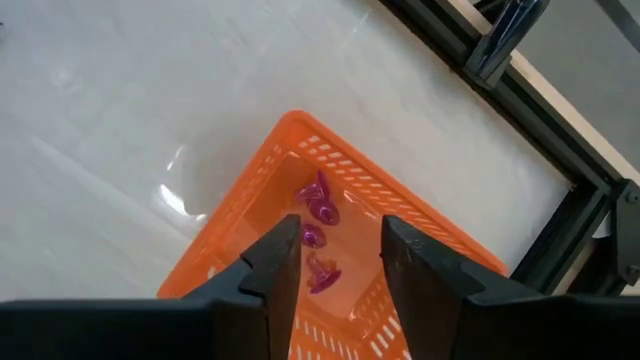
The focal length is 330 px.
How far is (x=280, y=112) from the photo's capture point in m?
0.203

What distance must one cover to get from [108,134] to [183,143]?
0.041 metres

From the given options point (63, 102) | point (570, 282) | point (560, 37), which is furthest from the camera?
point (560, 37)

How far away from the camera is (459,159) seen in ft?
0.755

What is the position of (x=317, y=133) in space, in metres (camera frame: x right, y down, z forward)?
(0.000, -0.021, 0.155)

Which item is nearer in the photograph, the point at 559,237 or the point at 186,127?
the point at 186,127

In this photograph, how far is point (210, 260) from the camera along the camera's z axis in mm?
194

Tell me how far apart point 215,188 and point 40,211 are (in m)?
0.097

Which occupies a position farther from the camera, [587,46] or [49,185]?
[587,46]

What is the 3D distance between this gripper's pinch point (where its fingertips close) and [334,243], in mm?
109

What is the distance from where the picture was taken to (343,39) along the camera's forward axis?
20.6 centimetres

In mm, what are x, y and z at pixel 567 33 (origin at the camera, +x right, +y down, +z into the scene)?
(689, -398, 887)

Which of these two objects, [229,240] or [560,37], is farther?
[560,37]

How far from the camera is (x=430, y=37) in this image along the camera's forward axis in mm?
212

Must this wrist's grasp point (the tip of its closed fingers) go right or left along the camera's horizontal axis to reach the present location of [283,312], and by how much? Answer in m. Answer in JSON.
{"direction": "left", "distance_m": 0.018}

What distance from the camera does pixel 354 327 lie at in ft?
0.736

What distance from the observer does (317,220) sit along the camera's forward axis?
211 mm

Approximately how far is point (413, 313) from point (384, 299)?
0.155 metres

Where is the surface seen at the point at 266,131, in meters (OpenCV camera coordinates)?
(-0.032, -0.029, 0.202)

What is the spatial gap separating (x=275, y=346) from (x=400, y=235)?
4.3 centimetres

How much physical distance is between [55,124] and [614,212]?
1.232 feet

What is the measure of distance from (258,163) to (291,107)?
2.69 inches

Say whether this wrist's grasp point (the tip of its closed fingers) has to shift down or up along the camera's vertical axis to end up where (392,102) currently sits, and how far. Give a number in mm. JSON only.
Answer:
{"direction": "up", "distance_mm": 69}

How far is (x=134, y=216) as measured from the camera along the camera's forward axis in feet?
0.631

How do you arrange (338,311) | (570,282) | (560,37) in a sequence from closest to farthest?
1. (338,311)
2. (570,282)
3. (560,37)

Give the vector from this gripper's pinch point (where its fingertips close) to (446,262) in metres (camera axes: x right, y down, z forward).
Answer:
(0.019, 0.001, -0.036)

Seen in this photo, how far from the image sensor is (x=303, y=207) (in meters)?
0.208
